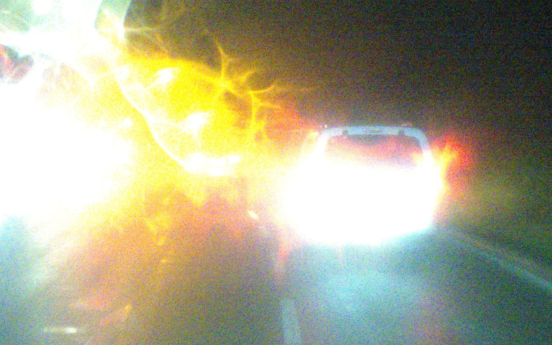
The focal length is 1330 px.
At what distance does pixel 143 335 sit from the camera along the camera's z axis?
11.2 m

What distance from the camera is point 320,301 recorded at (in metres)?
16.3

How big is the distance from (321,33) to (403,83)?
46.0 inches

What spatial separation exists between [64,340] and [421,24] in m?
7.49

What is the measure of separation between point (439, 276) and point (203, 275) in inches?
113

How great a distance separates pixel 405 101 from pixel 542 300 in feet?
9.62

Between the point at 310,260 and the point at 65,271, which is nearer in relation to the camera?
the point at 310,260

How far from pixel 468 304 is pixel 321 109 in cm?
296

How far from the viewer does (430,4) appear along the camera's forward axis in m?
16.1

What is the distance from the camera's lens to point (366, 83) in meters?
16.2

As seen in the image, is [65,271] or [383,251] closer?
[383,251]

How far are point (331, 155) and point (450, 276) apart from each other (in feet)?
6.74

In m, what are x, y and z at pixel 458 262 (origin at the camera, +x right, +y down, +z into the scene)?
(2.23, 1.10, 16.36)

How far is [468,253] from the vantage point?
53.4ft

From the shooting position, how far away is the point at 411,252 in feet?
53.4

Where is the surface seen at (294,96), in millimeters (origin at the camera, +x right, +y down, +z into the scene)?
(224, -934, 16379)

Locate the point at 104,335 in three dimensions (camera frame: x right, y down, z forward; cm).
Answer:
(-142, 134, 1101)

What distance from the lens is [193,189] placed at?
44.1 meters

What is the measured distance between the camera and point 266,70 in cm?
1639

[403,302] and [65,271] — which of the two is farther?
[65,271]

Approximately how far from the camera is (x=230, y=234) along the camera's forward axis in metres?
16.2
